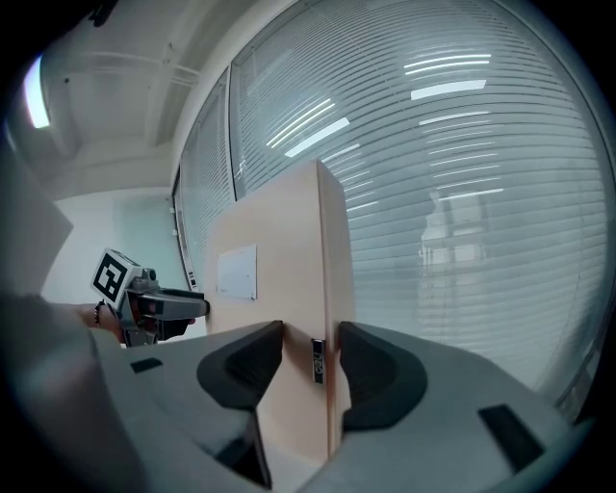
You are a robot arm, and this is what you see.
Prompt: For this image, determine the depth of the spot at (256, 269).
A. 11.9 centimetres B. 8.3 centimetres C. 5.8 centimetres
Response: A

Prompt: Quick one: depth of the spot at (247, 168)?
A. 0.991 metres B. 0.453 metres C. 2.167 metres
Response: B

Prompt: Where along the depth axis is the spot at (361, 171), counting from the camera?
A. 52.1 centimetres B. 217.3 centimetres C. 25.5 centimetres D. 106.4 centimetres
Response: C

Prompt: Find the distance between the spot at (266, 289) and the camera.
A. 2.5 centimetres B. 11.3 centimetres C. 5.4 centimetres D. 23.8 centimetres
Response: B

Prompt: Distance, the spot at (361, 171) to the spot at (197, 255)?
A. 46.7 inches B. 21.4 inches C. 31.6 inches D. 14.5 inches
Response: A

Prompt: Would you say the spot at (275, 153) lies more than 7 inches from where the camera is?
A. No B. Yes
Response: B

